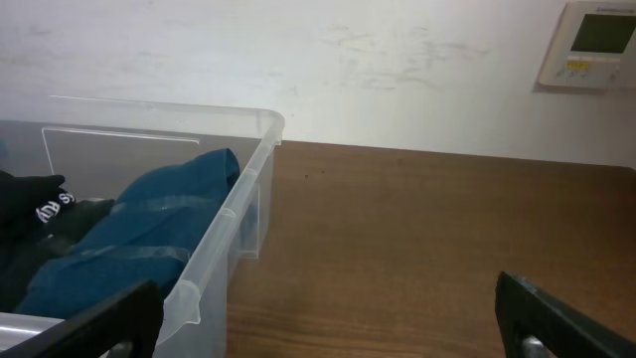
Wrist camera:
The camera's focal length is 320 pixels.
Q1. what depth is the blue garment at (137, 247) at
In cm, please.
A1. 25.2 centimeters

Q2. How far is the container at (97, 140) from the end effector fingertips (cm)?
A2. 38.9 centimeters

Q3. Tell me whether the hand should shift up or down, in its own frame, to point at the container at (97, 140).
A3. down

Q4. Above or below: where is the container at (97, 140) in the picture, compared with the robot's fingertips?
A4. above

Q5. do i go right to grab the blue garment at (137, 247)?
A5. no

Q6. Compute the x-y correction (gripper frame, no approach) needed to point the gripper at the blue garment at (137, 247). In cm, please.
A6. left: 14.0 centimeters; down: 8.3 centimeters

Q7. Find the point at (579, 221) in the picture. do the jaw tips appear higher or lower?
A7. lower

